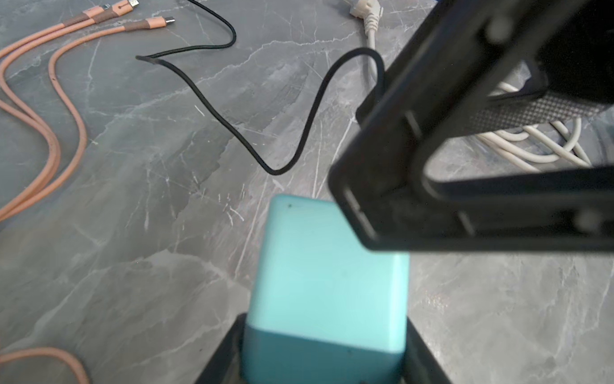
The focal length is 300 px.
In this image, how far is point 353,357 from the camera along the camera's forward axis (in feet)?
0.25

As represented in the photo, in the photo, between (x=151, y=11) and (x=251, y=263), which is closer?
(x=251, y=263)

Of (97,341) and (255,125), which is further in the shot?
(255,125)

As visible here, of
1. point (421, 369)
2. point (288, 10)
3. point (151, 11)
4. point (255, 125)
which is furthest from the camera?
point (288, 10)

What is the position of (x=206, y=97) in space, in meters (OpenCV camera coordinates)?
(-0.080, -0.072, 0.240)

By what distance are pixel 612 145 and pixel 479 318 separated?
0.26 metres

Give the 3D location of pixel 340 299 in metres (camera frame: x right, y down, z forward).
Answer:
(0.009, 0.025, 0.079)

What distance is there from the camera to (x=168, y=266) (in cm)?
19.1

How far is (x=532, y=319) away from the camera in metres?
0.21

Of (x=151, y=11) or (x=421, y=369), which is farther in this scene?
(x=151, y=11)

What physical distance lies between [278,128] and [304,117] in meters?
0.02

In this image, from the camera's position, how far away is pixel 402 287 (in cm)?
8.1

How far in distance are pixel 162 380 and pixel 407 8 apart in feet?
1.27

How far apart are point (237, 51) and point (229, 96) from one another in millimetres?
49

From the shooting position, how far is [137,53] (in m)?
0.24

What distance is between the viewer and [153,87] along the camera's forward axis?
0.773 ft

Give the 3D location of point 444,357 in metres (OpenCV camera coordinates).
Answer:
(0.087, 0.096, 0.196)

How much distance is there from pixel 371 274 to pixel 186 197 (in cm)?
16.1

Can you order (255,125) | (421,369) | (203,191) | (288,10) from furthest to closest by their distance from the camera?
1. (288,10)
2. (255,125)
3. (203,191)
4. (421,369)

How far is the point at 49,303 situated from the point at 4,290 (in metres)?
0.02

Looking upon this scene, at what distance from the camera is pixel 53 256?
18.4 centimetres

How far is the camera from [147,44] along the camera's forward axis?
250 millimetres

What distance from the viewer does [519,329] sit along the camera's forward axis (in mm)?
209
